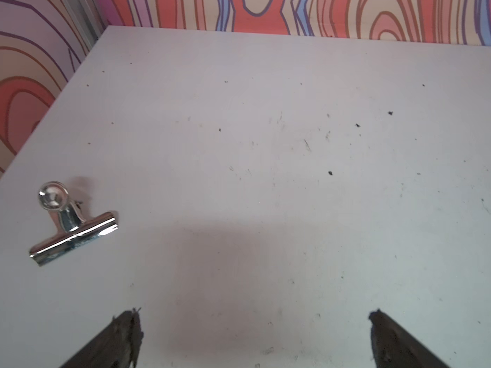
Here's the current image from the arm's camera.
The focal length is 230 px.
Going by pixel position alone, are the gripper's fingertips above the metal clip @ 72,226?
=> no
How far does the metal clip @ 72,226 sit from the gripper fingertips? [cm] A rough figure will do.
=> 18 cm
